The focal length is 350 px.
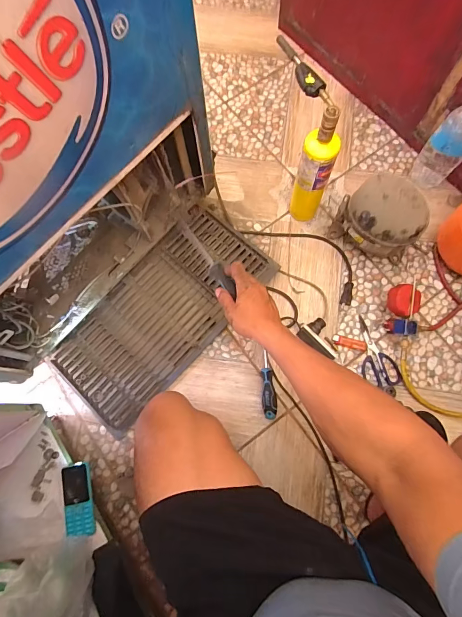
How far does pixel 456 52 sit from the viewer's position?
2.366ft

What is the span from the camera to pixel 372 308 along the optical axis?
85.7 cm

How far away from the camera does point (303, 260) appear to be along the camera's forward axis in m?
0.896

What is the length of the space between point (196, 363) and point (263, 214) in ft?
1.419

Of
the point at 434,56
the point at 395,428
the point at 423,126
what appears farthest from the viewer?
the point at 423,126

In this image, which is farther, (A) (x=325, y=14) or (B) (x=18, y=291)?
(A) (x=325, y=14)

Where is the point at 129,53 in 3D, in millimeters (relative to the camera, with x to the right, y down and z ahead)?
(-126, -316, 432)

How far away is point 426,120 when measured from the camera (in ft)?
2.880

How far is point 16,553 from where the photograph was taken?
611 millimetres

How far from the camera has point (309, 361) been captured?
0.452 metres

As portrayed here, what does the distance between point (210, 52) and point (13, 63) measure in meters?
0.945

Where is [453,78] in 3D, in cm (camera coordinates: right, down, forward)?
(48.6, -50.1, 76.0)

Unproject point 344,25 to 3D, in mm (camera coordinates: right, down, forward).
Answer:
(292, -728, 896)

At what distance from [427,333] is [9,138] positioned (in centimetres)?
88.1

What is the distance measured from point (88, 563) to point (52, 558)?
87mm

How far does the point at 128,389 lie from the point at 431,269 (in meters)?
0.799

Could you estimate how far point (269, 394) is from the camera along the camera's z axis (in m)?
0.785

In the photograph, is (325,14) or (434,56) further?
(325,14)

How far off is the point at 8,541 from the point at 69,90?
2.420ft

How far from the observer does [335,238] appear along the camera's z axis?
902 millimetres

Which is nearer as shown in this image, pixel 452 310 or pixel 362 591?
pixel 362 591

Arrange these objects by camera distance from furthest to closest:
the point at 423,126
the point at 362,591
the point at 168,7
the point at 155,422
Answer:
the point at 423,126, the point at 155,422, the point at 168,7, the point at 362,591

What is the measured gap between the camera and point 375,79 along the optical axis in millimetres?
930
